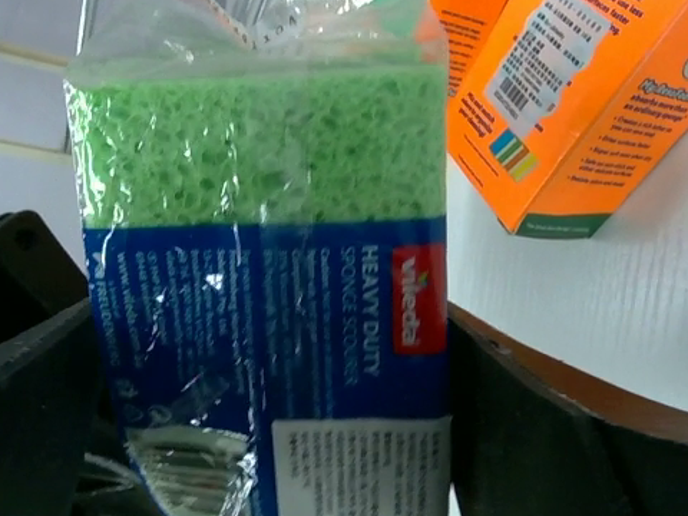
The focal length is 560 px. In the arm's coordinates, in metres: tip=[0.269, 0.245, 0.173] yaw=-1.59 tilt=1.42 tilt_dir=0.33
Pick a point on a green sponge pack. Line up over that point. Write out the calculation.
Green sponge pack: at (260, 166)
Spot straight below the gripper: (647, 341)
Offset right in the picture: about 0.054 m (as if seen from straight overhead; perspective puts the point's pixel left of the landing spot)
Offset up in the picture: about 0.014 m
Picture right, in the arm's axes = (cos(yaw), sin(yaw)) = (cos(-1.59), sin(-1.59)) = (-0.019, -1.000)
Picture up, in the arm's axes = (-sin(yaw), cos(yaw)) = (1.000, -0.019)
Move = offset right * picture right + offset up * picture up = 0.054 * (-0.019, -1.000) + 0.014 * (1.000, -0.019) = (0.013, -0.054) m
New position = tip + move = (0.269, 0.245) + (0.013, -0.054) = (0.282, 0.191) m
Distance to move = sqrt(0.013^2 + (-0.054)^2) = 0.056 m
Lined up to begin with (within 0.02 m)? 0.056 >= 0.02, so no
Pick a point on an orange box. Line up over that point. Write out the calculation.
Orange box: at (611, 48)
Spot straight below the gripper: (647, 341)
Offset right in the picture: about 0.040 m (as if seen from straight overhead; perspective puts the point's pixel left of the landing spot)
Offset up in the picture: about 0.090 m
Picture right, in the arm's axes = (cos(yaw), sin(yaw)) = (cos(-1.59), sin(-1.59)) = (-0.019, -1.000)
Picture up, in the arm's axes = (-sin(yaw), cos(yaw)) = (1.000, -0.019)
Move = offset right * picture right + offset up * picture up = 0.040 * (-0.019, -1.000) + 0.090 * (1.000, -0.019) = (0.089, -0.042) m
New position = tip + move = (0.269, 0.245) + (0.089, -0.042) = (0.358, 0.203) m
Distance to move = sqrt(0.089^2 + (-0.042)^2) = 0.098 m
Lined up to begin with (within 0.02 m)? 0.098 >= 0.02, so no
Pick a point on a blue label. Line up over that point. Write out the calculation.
Blue label: at (241, 328)
Spot straight below the gripper: (647, 341)
Offset right in the picture: about 0.038 m (as if seen from straight overhead; perspective puts the point's pixel left of the landing spot)
Offset up in the picture: about -0.011 m (as if seen from straight overhead; perspective puts the point's pixel above the landing spot)
Picture right, in the arm's axes = (cos(yaw), sin(yaw)) = (cos(-1.59), sin(-1.59)) = (-0.019, -1.000)
Picture up, in the arm's axes = (-sin(yaw), cos(yaw)) = (1.000, -0.019)
Move = offset right * picture right + offset up * picture up = 0.038 * (-0.019, -1.000) + (-0.011) * (1.000, -0.019) = (-0.012, -0.038) m
New position = tip + move = (0.269, 0.245) + (-0.012, -0.038) = (0.257, 0.207) m
Distance to move = sqrt((-0.012)^2 + (-0.038)^2) = 0.040 m
Lined up to begin with (within 0.02 m)? 0.040 >= 0.02, so no
